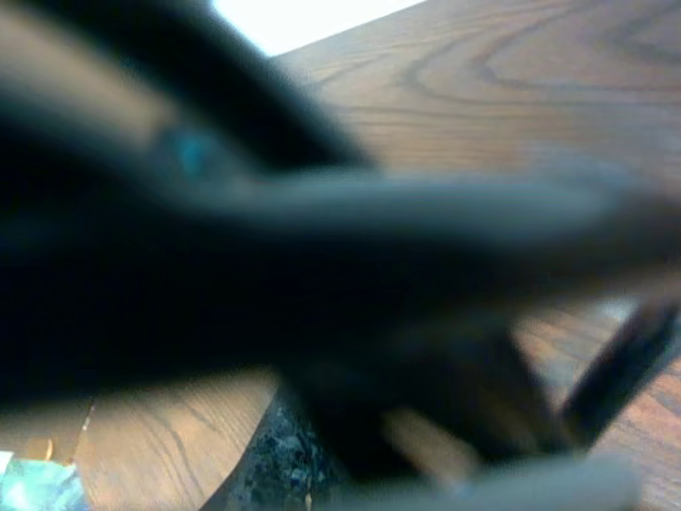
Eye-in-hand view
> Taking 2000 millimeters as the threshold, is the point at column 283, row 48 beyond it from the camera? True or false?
false
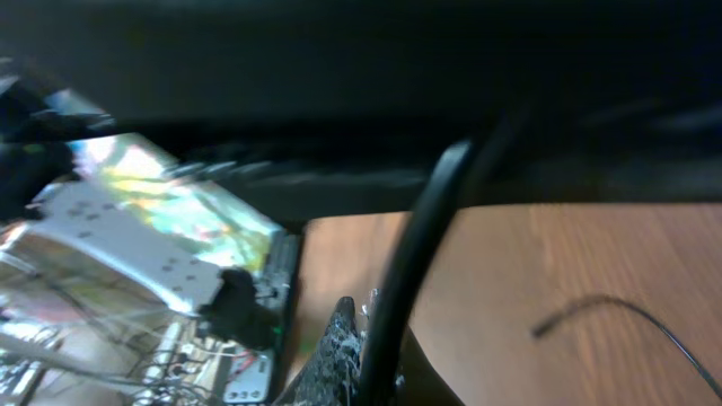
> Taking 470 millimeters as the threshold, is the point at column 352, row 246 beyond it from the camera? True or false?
true
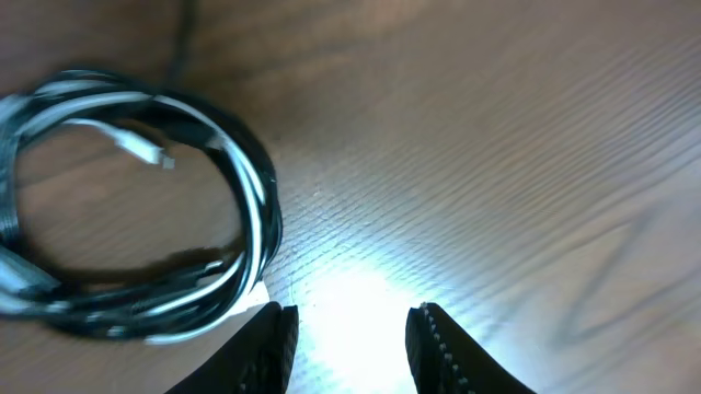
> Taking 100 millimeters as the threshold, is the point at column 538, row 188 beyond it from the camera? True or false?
true
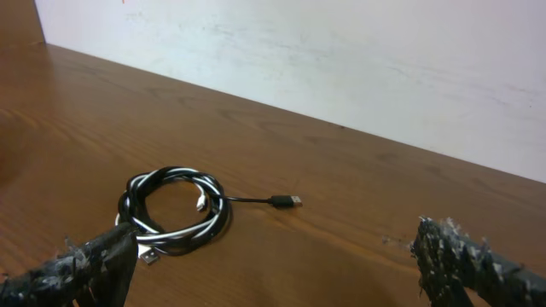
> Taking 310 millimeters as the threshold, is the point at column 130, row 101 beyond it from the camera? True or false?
true
